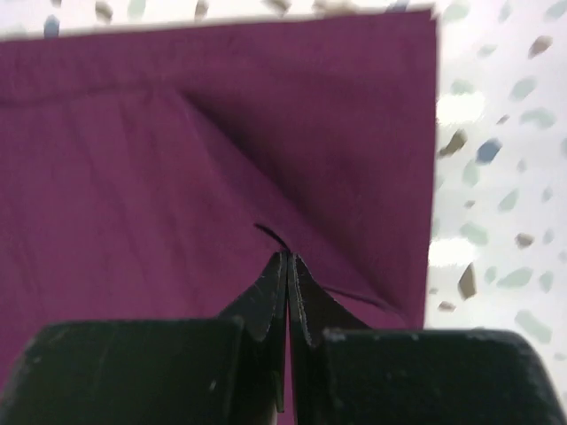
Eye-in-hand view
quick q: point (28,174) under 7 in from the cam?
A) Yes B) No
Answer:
B
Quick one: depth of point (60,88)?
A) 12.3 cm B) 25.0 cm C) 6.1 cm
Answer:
B
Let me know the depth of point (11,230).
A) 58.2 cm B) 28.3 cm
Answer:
B
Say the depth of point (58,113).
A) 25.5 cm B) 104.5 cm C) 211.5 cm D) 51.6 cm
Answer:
A
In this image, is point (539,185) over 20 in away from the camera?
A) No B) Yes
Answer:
A
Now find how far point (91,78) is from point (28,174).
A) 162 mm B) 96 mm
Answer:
B
